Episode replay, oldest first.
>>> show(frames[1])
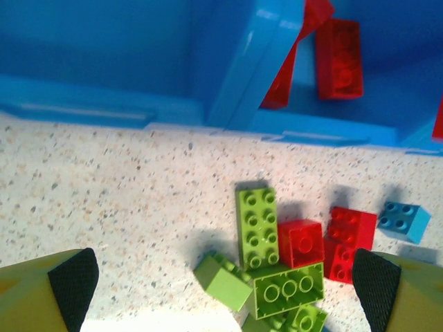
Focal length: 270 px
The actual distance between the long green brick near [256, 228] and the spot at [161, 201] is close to 7.8 cm.
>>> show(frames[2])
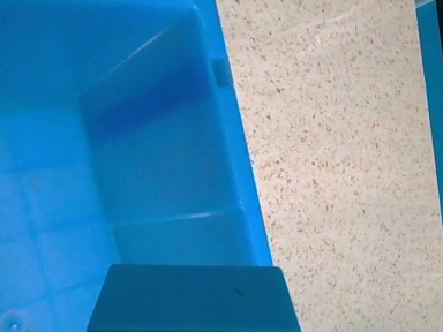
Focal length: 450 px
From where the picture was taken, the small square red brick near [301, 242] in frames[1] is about 21.4 cm away.
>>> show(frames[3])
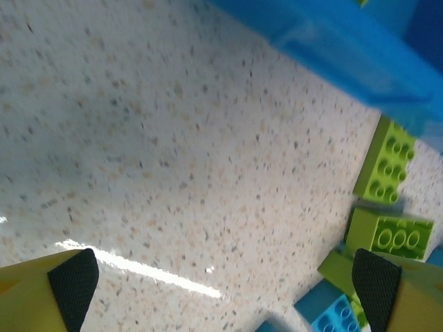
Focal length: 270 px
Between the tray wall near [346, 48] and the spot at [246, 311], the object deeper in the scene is the spot at [246, 311].
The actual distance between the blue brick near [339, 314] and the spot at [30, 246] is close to 19.2 cm.
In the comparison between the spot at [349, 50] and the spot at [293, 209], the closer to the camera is the spot at [349, 50].
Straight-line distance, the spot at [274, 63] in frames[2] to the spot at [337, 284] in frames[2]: 18.8 cm.
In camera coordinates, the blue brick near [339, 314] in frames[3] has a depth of 18.4 cm.
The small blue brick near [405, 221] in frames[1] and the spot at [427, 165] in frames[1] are 9.3 cm apart.
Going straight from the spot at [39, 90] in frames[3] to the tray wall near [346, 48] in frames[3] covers 12.8 cm.
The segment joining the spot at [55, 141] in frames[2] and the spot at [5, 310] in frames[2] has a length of 9.1 cm.
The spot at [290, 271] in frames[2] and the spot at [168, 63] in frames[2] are 21.3 cm apart.
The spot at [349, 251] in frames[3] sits 19.1 cm from the camera.
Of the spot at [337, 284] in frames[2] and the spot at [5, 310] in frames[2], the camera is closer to the spot at [5, 310] in frames[2].
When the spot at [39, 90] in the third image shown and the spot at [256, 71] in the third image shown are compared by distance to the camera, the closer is the spot at [39, 90] in the third image shown.
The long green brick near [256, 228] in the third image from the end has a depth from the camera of 21.4 cm.
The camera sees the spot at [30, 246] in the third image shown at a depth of 12.2 cm.
